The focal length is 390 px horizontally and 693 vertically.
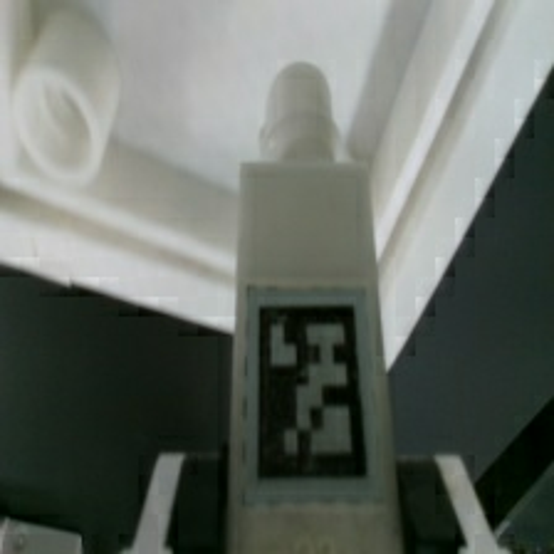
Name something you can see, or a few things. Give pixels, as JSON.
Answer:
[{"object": "leg", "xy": [310, 273]}]

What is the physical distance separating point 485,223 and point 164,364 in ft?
0.663

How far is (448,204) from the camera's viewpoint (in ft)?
0.542

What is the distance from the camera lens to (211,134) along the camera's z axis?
0.603ft

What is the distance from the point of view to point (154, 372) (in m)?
0.270

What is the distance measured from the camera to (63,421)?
0.300 m

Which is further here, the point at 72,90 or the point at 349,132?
the point at 349,132

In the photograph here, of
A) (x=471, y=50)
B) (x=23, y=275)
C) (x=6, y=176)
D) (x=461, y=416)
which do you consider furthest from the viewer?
(x=461, y=416)

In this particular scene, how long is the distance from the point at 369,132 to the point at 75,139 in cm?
12.7

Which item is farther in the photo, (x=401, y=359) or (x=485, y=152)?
(x=401, y=359)

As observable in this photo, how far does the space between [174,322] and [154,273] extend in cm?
6.4

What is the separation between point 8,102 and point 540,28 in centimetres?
19.1

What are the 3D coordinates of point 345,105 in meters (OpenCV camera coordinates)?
(0.029, -0.042, 0.175)

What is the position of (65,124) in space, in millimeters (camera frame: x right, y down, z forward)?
(-87, -34, 159)

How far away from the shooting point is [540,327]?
244 millimetres

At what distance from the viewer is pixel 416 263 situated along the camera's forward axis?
7.13 inches

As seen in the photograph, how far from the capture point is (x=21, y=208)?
6.74 inches

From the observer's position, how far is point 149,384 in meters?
0.277
